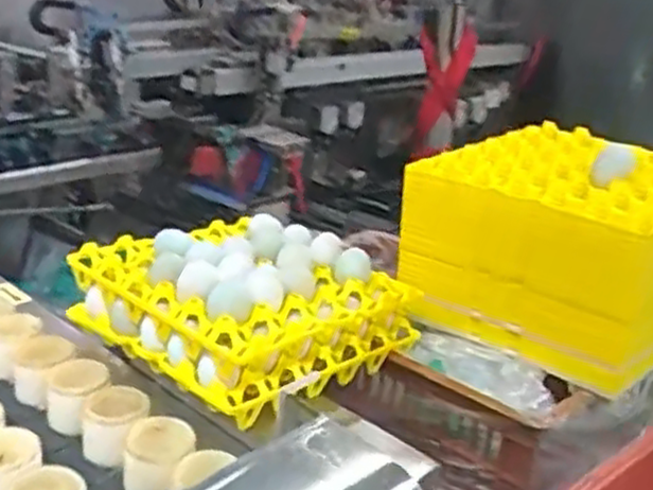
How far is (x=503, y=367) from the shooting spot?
0.876 m

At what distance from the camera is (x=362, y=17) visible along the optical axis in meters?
2.096

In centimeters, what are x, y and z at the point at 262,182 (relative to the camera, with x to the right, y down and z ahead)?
(-15.0, -14.5, 187.9)

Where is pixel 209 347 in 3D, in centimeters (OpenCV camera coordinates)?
(-10.8, 9.5, 74.4)

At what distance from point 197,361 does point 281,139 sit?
3.458 feet

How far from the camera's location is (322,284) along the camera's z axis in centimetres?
87.3

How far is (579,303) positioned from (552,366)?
0.081 meters

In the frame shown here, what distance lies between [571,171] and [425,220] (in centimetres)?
16.2

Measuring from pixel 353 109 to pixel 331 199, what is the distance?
10.82 inches

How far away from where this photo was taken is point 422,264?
924mm

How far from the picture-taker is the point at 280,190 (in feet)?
6.095

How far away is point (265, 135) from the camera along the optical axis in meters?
1.777

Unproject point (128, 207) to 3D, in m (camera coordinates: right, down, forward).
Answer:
(-0.496, -0.094, 2.013)

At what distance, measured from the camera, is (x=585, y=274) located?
0.781 metres

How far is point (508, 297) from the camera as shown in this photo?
2.812 ft

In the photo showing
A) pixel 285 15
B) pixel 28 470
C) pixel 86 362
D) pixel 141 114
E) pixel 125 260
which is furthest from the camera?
pixel 141 114

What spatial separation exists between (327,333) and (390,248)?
362 millimetres

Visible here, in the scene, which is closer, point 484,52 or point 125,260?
point 125,260

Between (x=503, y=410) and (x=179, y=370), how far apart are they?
1.049 ft

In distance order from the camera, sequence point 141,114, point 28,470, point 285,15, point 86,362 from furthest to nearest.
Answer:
point 141,114 → point 285,15 → point 86,362 → point 28,470

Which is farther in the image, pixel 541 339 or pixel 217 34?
pixel 217 34

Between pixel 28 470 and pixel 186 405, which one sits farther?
pixel 186 405

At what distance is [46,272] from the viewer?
83.97 inches
